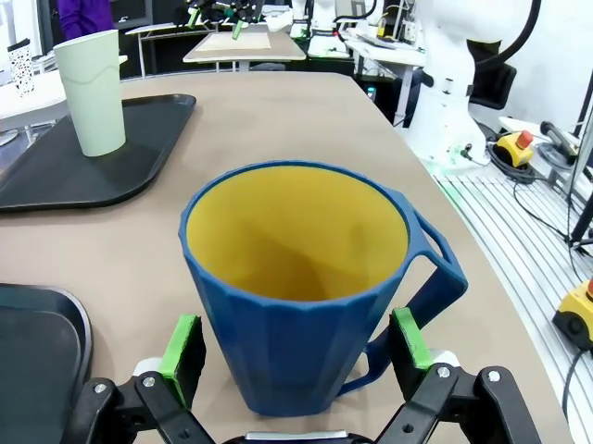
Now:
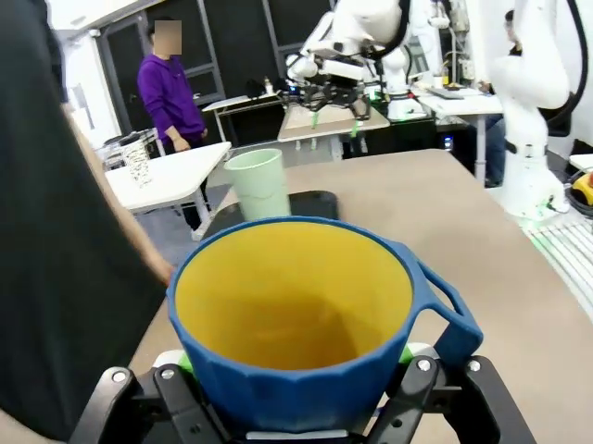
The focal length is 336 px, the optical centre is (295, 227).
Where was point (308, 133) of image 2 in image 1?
[215, 56]
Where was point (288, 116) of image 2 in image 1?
[204, 41]
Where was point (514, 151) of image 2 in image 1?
[431, 84]
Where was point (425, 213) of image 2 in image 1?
[296, 125]
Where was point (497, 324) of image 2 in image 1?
hidden
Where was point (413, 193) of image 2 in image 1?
[291, 106]
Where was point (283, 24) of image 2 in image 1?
out of view
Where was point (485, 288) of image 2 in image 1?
hidden
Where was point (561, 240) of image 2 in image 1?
[473, 194]
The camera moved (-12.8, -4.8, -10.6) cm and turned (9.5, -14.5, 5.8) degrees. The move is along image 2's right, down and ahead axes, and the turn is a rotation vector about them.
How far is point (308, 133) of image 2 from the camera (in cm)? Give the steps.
Same point in image 1: (215, 56)
Lens distortion: too large to triangulate
Depth by eye ≈ 167.8 cm
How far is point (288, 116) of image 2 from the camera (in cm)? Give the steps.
Same point in image 1: (204, 41)
Lens distortion: too large to triangulate
Depth by eye ≈ 221.7 cm
